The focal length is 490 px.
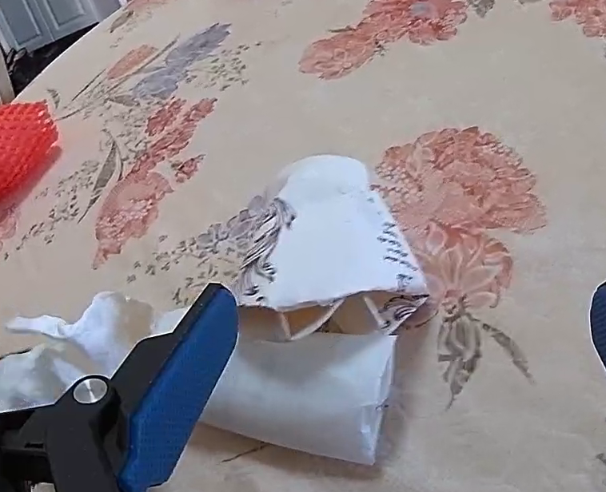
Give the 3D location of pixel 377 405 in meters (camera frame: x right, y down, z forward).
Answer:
(0.021, 0.050, 0.148)

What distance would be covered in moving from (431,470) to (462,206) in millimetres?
118

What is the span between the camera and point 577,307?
0.540ft

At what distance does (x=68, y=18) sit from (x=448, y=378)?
3422 mm

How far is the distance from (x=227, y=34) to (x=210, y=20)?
0.055 metres

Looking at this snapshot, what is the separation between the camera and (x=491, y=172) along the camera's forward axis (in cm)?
21.9

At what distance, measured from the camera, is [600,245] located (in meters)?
0.176

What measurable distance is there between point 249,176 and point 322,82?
88 millimetres

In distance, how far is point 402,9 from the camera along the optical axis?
0.348 meters

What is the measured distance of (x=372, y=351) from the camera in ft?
0.511

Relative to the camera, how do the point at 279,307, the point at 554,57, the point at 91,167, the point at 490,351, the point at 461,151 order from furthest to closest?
1. the point at 91,167
2. the point at 554,57
3. the point at 461,151
4. the point at 490,351
5. the point at 279,307

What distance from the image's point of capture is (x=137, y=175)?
0.305 meters

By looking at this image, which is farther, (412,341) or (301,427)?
(412,341)

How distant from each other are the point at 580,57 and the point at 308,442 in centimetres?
26.6

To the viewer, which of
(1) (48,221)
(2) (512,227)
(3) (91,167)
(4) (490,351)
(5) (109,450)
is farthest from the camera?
(3) (91,167)

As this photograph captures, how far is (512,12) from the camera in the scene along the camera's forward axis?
12.02 inches

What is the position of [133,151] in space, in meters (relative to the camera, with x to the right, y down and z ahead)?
(-0.119, -0.060, 0.325)

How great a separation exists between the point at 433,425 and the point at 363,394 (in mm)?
31

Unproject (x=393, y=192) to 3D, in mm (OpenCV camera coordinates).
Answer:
(43, -25, 231)

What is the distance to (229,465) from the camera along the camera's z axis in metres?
0.171

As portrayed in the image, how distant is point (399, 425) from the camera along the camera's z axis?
0.533 ft

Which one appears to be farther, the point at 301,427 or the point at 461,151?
the point at 461,151

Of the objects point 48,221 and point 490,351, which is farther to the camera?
point 48,221
